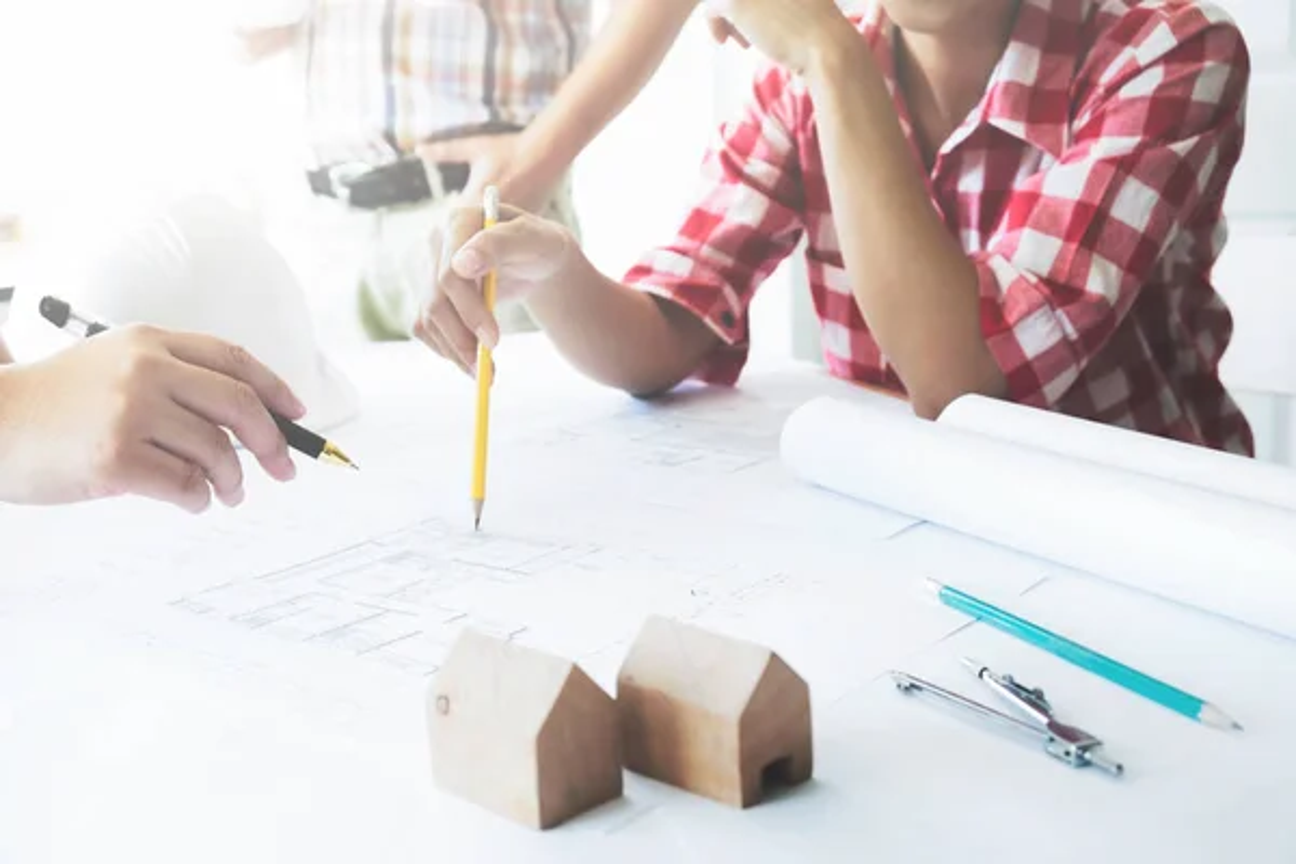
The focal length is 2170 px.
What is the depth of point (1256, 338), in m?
1.448
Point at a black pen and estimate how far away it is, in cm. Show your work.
Pixel: (284, 424)
Edges: (42, 303), (357, 467)
Apparent size = sqrt((357 - 42)^2 + (467 - 303)^2) = 355 px
Actual size: about 15.6 cm
Depth = focal length * actual size / apparent size = 2170 * 15.6 / 355 = 95.4 cm
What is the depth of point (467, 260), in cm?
113.9
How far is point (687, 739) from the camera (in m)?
0.753
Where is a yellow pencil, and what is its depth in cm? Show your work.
Pixel: (482, 381)
Edges: (478, 528), (491, 186)
Apparent size = sqrt((491 - 478)^2 + (528 - 186)^2) = 342 px
Actual size: about 18.3 cm
Depth = focal length * actual size / apparent size = 2170 * 18.3 / 342 = 116.1 cm
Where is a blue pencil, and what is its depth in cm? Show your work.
Pixel: (1085, 657)
Edges: (927, 586), (1238, 729)
Apparent size = sqrt((1238 - 927)^2 + (729 - 586)^2) = 342 px
Actual size: about 13.0 cm
Depth = focal length * actual size / apparent size = 2170 * 13.0 / 342 = 82.5 cm
